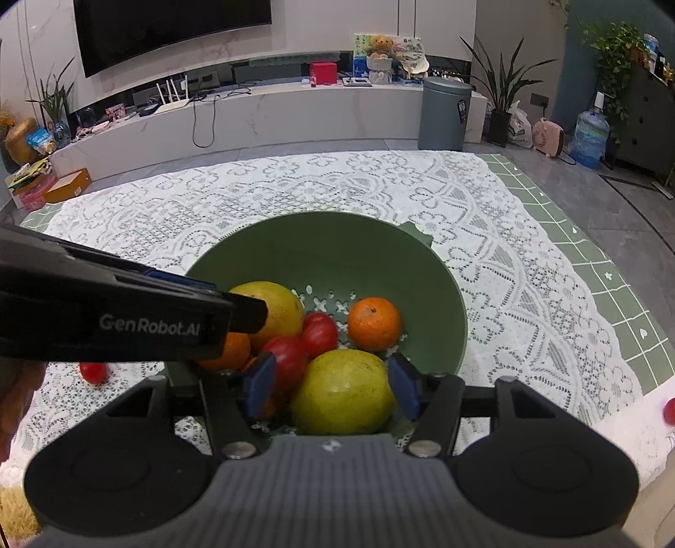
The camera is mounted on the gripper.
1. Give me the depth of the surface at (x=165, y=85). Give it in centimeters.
It's about 140.9 cm away.
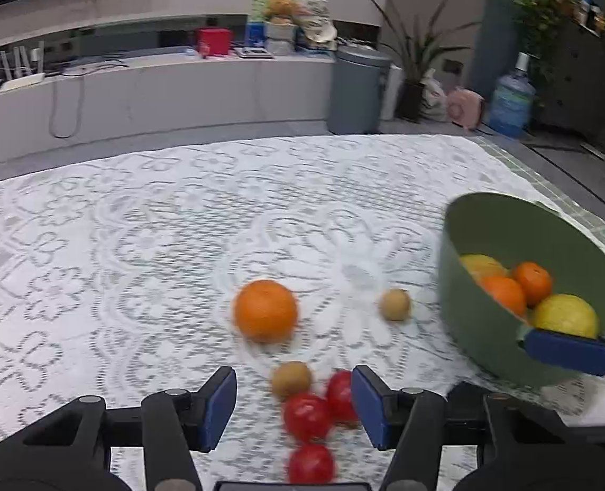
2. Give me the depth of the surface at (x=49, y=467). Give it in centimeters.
It's about 5.3 cm away.
